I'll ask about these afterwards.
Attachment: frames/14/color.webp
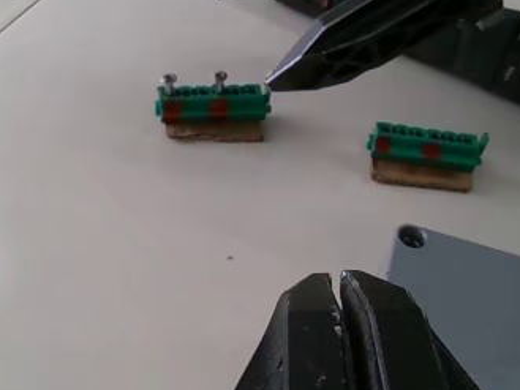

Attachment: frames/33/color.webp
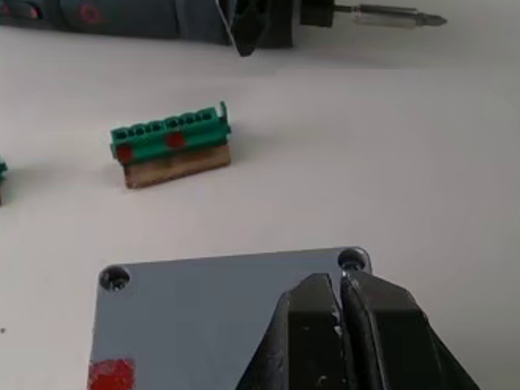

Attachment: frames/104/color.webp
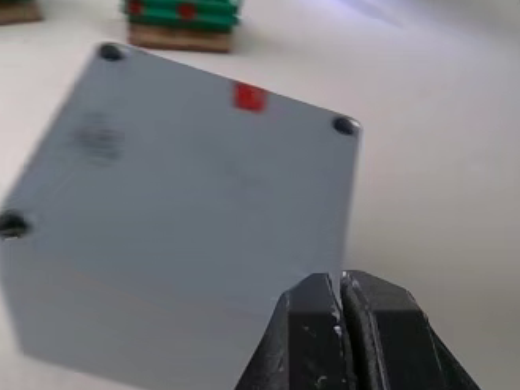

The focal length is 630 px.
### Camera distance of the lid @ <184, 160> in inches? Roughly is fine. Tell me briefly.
Depth: 6 inches.

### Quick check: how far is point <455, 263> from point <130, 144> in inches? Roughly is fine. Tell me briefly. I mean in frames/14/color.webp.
Just about 6 inches.

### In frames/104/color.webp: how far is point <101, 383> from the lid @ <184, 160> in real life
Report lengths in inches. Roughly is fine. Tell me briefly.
Looks like 3 inches.

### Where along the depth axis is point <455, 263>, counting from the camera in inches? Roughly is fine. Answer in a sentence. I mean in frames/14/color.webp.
It's 6 inches away.

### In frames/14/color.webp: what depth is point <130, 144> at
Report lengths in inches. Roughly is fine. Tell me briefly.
Somewhere near 11 inches.

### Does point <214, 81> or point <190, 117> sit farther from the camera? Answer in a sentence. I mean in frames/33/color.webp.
It's point <214, 81>.

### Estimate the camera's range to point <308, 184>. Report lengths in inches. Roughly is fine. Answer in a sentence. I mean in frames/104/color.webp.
The camera is 6 inches from point <308, 184>.

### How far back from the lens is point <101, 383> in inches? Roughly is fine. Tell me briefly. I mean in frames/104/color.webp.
About 7 inches from the camera.

